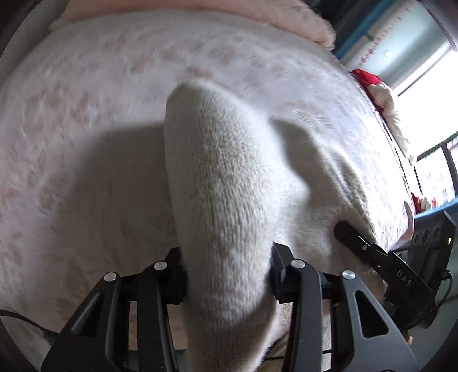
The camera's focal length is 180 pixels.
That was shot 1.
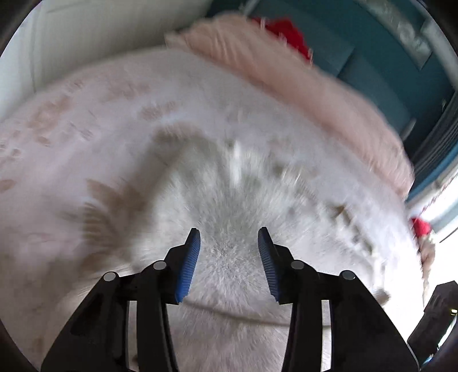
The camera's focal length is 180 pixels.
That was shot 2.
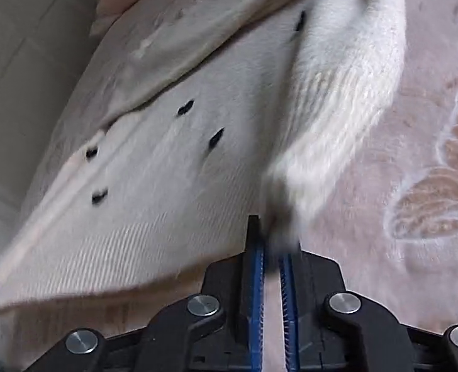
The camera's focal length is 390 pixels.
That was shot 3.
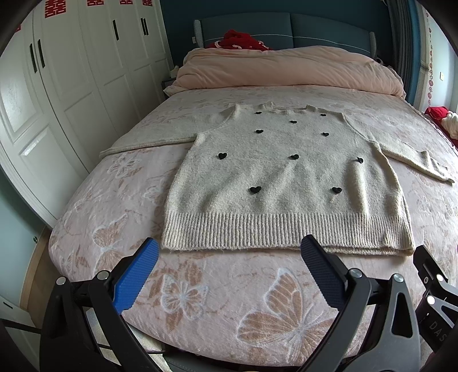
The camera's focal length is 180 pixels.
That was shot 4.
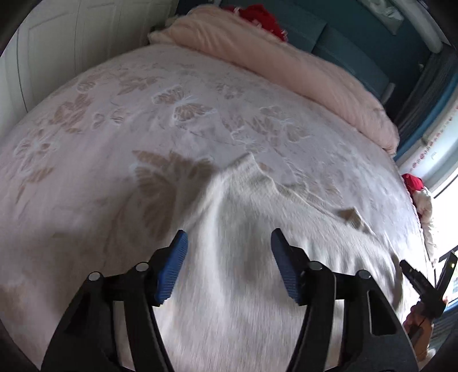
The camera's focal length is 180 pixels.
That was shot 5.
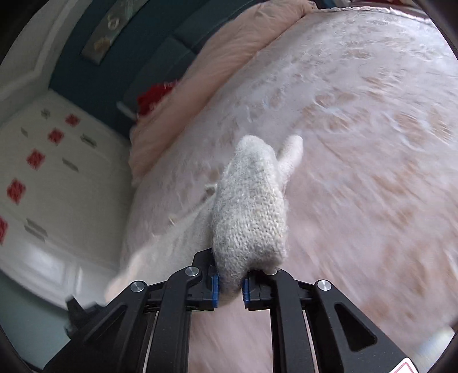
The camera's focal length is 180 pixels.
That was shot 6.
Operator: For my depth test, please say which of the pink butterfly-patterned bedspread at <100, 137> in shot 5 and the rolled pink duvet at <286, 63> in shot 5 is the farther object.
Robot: rolled pink duvet
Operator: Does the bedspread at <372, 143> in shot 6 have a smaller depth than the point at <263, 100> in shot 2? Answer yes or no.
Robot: yes
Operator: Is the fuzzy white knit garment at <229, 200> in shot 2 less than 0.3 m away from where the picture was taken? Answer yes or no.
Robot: yes
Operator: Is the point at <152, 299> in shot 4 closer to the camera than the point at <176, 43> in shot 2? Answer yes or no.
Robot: yes
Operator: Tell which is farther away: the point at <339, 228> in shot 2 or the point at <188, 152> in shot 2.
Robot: point at <339, 228> in shot 2
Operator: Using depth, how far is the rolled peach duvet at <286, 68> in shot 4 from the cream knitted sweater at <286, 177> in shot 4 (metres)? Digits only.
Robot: 0.81
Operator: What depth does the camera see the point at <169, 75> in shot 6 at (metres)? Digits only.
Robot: 1.32
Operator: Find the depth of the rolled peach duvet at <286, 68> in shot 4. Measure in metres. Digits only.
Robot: 0.78
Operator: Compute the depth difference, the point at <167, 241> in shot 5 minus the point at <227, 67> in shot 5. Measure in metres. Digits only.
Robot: -0.37
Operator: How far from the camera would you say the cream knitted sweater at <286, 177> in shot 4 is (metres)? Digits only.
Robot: 0.32
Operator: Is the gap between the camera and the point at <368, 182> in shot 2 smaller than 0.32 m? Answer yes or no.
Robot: no
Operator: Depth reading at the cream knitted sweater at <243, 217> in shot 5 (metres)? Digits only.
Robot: 0.20
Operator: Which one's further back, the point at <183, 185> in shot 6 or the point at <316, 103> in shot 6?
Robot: point at <183, 185> in shot 6
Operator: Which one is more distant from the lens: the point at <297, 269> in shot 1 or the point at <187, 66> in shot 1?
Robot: point at <187, 66> in shot 1
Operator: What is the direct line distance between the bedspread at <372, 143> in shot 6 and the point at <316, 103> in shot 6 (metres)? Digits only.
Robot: 0.17
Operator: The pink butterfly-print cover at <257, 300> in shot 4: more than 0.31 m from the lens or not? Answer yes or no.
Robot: no
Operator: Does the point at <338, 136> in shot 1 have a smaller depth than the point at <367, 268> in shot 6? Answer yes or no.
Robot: no
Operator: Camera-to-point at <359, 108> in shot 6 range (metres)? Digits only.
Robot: 0.21
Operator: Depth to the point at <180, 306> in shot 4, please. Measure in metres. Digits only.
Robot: 0.19
